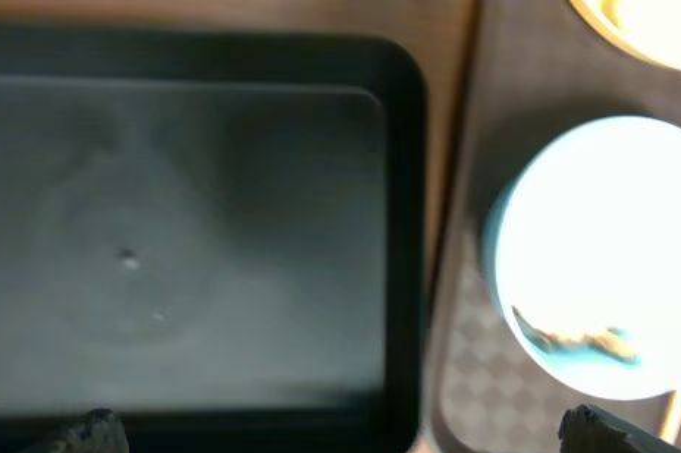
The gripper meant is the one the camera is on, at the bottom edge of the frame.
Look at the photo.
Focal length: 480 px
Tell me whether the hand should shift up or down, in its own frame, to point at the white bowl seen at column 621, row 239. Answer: Down.
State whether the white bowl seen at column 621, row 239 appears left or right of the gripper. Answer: Right.
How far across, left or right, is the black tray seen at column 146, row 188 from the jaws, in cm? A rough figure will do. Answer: Left 9 centimetres.
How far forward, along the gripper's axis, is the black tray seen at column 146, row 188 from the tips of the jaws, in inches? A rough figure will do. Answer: Approx. 6 inches.
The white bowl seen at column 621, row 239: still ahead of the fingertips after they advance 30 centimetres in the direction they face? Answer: No.
